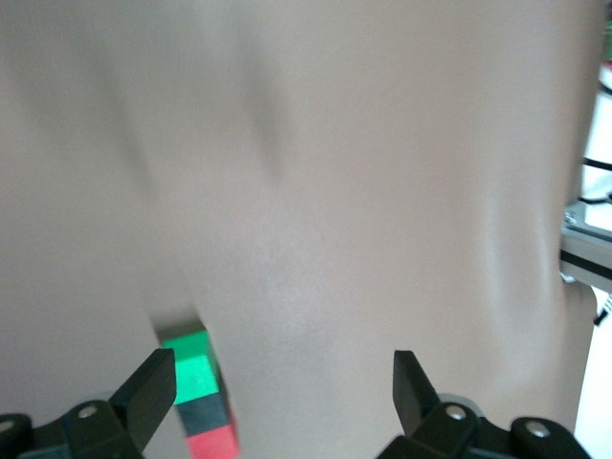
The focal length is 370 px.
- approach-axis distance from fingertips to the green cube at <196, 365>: 10.8 cm.
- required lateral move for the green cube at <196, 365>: Left.
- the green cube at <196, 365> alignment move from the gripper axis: Left 7.4 cm, then down 4.6 cm.
